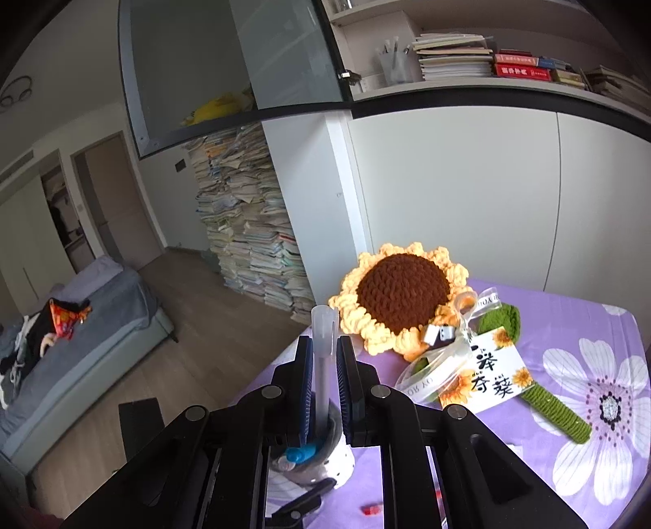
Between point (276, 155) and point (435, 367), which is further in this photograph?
point (276, 155)

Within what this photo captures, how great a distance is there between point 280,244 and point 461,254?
0.747 m

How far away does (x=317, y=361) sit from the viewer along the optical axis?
4.78 inches

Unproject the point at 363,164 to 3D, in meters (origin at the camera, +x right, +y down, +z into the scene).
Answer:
(0.105, -0.301, 0.612)

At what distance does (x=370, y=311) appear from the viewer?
12.87 inches

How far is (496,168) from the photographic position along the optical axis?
1.353 feet

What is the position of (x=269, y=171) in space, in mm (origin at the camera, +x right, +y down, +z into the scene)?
(-196, -387, 842)

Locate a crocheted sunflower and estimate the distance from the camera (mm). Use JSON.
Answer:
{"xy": [403, 297], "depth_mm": 303}

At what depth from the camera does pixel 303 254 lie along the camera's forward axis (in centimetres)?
86.1

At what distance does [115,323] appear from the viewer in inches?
38.19

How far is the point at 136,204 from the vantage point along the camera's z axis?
277.6 cm

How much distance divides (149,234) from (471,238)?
3.878 metres

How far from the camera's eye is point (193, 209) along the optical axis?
6.978ft

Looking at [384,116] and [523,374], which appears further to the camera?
[384,116]

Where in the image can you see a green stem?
(558, 411)

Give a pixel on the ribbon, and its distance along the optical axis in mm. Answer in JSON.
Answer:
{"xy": [423, 383], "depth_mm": 220}

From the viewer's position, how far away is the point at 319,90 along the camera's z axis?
466 millimetres

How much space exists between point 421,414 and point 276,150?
757mm

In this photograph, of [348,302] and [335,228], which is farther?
[335,228]

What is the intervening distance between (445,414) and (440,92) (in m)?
0.610
